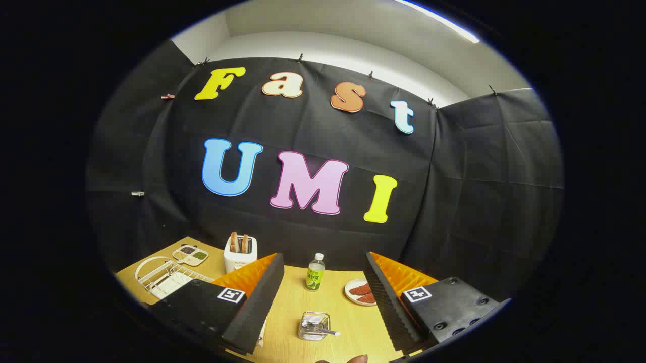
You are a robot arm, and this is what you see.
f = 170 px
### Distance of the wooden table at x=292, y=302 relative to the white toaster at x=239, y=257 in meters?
0.263 metres

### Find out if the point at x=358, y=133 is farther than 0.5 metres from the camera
yes

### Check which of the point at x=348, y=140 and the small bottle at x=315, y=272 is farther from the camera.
the point at x=348, y=140

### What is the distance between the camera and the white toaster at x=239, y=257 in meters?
0.446 metres

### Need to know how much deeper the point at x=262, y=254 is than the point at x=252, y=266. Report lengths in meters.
0.645 metres

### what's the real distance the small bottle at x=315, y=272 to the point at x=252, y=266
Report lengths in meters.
0.490 metres

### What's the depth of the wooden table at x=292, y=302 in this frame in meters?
0.440 metres

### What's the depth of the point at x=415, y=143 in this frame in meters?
0.939 metres

